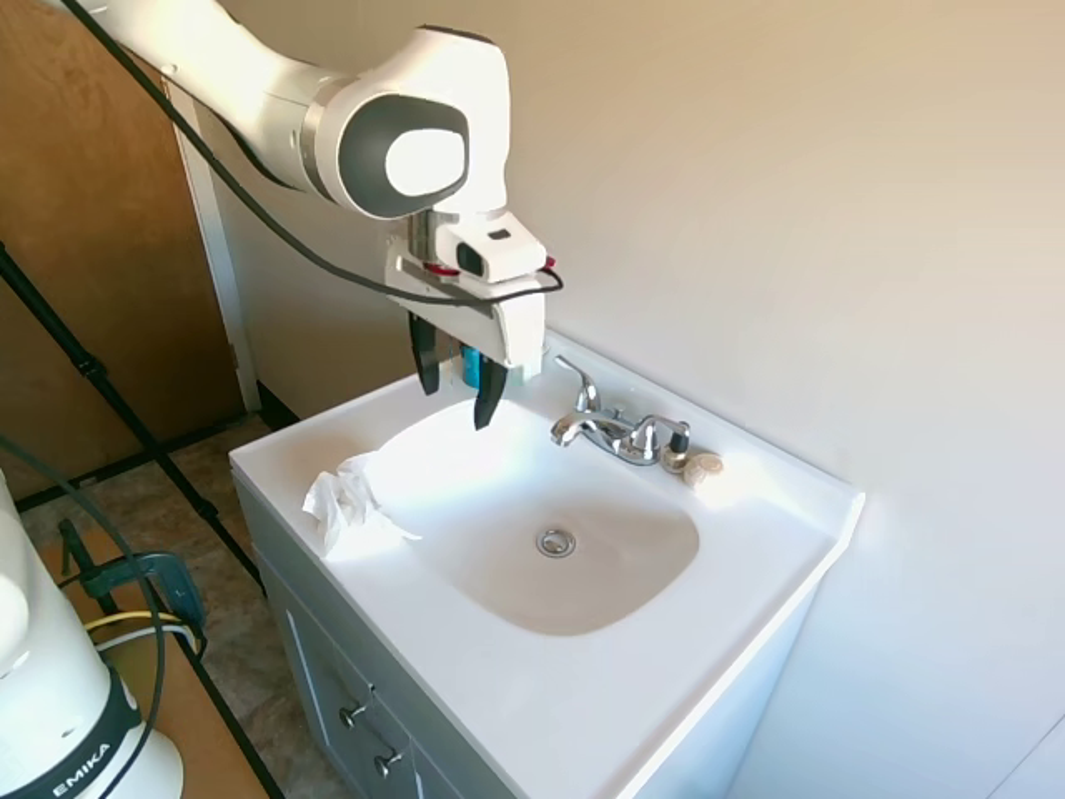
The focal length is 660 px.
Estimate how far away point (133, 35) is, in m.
0.399
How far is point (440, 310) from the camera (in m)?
0.624
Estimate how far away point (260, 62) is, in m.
0.479
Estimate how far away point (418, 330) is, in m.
0.679
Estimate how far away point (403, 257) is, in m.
0.645
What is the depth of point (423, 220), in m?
0.552
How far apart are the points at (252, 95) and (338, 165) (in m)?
0.103
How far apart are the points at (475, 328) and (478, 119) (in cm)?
17.6
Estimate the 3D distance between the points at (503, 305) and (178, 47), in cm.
28.1
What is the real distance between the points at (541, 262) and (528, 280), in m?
0.019
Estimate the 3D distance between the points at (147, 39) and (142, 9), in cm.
2.9
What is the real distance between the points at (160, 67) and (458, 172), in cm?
20.5
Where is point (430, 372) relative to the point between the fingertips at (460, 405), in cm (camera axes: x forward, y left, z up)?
0.6, 3.2, 3.5
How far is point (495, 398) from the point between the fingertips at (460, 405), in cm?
6.3
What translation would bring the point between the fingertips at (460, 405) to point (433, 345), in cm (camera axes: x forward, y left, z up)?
-0.7, 2.7, 6.3
